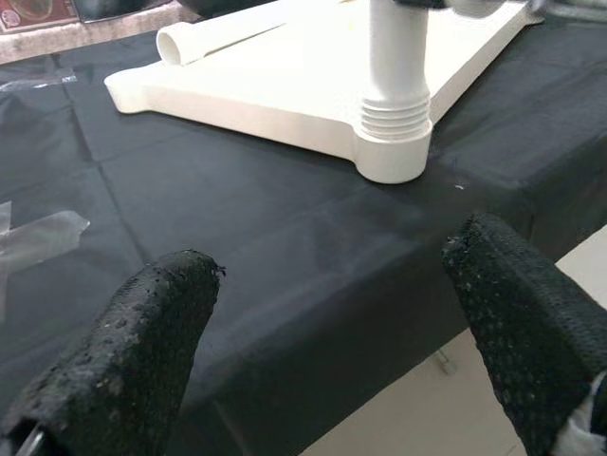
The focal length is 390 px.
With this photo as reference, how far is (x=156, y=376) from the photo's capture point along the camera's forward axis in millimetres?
67

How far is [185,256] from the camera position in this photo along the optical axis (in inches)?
3.58

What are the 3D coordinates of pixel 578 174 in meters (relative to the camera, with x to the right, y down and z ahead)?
(0.208, -0.043, 0.295)

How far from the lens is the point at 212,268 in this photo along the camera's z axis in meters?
0.102

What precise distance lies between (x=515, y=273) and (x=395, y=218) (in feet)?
0.626

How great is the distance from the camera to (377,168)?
286 mm

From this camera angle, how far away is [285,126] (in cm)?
33.9

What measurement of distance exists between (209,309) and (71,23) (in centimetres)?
124.4

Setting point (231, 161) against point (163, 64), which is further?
point (163, 64)

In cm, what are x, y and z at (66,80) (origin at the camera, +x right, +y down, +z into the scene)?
(-38.0, -23.5, 60.0)

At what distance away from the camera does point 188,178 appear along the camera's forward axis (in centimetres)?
33.6

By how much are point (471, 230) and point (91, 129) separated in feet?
1.541

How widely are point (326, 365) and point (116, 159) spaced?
0.954 feet

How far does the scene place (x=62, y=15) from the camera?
100.9cm

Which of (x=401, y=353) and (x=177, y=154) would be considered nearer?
(x=401, y=353)

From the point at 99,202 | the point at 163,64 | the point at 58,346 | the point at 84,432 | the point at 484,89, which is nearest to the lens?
the point at 84,432

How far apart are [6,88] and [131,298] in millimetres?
728

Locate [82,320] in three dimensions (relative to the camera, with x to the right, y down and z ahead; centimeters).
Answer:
(-13.2, 5.3, 22.4)

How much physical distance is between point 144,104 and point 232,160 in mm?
174

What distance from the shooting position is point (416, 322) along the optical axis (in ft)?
0.855

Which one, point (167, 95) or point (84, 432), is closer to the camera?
point (84, 432)

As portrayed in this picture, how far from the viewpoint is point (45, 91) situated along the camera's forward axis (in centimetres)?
56.7

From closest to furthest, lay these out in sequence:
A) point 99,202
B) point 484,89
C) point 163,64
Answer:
point 99,202
point 484,89
point 163,64
